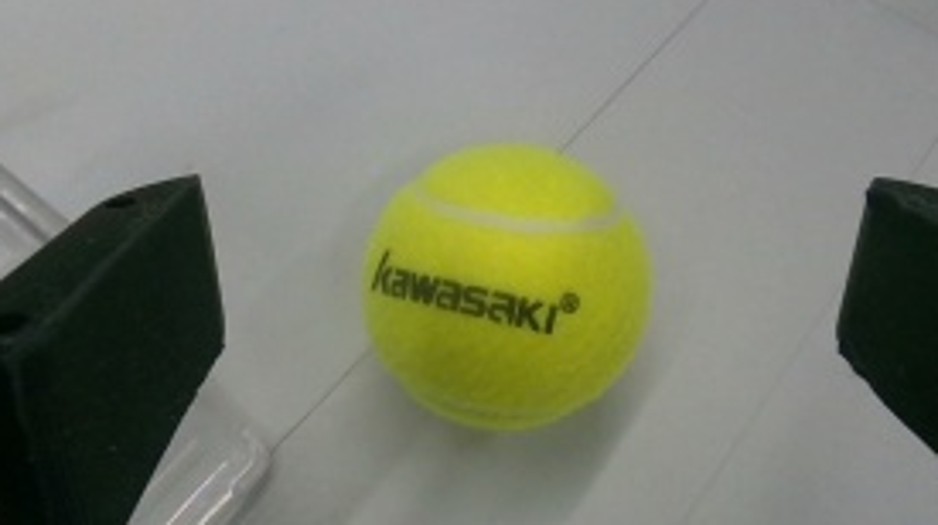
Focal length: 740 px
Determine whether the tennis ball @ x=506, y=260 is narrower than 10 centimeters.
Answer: yes
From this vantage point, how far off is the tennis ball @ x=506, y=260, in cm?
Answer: around 14.5 centimeters
